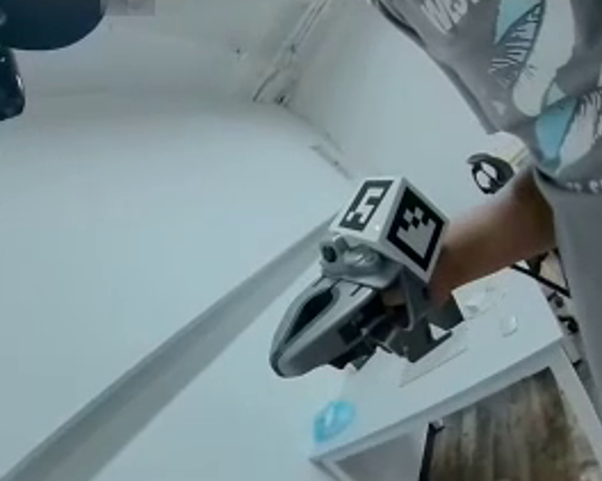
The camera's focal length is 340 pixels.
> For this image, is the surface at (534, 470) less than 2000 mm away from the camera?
Yep.
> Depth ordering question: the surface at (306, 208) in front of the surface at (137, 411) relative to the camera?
Nope.
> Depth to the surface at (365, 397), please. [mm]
Approximately 1283 mm.
